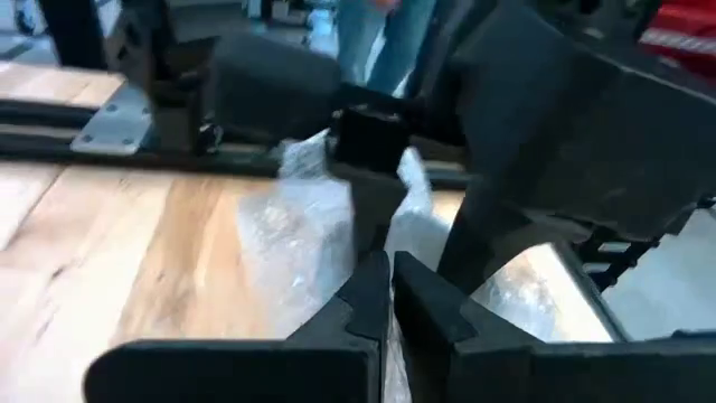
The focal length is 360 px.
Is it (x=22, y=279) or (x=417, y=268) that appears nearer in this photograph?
(x=417, y=268)

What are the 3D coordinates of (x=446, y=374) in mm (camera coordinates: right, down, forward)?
(14, 29, 61)

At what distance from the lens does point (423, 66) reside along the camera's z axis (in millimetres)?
140

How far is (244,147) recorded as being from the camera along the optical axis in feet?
1.21

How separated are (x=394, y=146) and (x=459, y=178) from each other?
275 millimetres

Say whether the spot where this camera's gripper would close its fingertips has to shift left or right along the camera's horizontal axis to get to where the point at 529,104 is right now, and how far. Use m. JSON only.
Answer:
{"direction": "right", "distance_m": 0.033}

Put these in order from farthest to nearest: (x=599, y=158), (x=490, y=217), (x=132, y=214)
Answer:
(x=132, y=214)
(x=490, y=217)
(x=599, y=158)

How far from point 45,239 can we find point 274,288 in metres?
0.17

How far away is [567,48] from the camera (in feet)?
0.27

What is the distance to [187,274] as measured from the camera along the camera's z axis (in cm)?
26.2

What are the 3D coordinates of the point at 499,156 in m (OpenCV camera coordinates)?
(0.039, -0.014, 0.101)

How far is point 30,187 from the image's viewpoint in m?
0.30

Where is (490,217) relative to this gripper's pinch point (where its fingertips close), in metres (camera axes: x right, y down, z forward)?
(0.045, -0.014, 0.046)

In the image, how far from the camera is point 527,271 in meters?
0.33

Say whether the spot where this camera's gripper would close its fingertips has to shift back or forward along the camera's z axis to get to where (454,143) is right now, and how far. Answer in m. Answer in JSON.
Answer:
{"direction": "forward", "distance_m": 0.038}

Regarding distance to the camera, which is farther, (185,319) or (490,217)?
(185,319)

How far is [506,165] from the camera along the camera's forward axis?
97 mm

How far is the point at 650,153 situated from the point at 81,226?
344 mm

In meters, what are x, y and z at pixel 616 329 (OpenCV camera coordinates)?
(0.211, 0.103, 0.295)

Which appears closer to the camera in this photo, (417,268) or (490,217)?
(417,268)

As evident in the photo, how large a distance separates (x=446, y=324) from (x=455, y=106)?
91mm

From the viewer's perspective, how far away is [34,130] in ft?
1.09

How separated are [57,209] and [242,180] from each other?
14.5 centimetres

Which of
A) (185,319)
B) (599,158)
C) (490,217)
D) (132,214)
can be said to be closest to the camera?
(599,158)

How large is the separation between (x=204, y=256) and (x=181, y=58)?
0.15 m

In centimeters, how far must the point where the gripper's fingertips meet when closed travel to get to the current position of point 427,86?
7.0

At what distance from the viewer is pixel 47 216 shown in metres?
0.28
